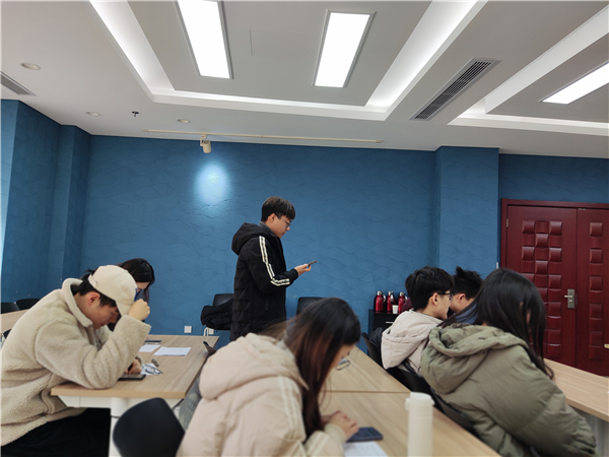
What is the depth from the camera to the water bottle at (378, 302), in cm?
548.5
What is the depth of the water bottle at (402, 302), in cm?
548.6
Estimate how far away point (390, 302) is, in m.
5.425
